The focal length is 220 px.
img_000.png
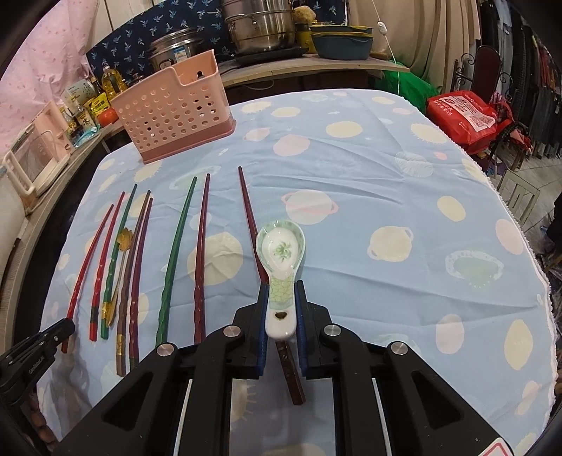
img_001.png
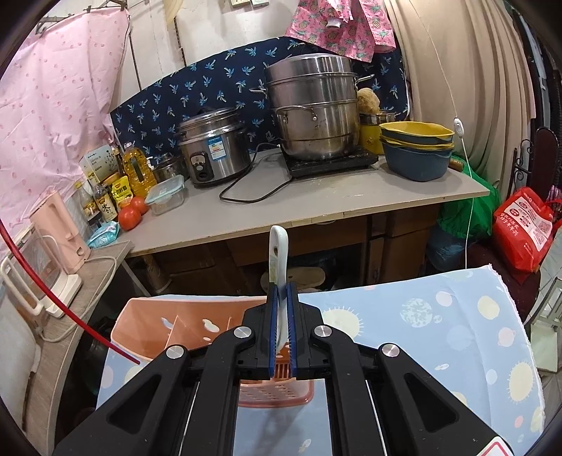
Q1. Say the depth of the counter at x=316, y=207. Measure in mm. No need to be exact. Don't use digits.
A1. five hundred millimetres

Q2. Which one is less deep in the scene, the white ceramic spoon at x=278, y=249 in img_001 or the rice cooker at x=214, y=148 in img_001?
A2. the white ceramic spoon

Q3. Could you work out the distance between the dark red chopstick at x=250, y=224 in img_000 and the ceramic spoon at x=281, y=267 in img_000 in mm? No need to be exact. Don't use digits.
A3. sixty-one millimetres

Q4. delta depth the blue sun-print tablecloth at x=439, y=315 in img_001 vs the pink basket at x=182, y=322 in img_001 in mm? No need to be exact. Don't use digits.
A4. forty millimetres

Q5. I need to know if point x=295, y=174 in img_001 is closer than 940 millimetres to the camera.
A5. yes

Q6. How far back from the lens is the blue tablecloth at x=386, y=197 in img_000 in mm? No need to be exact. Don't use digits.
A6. one hundred ninety millimetres

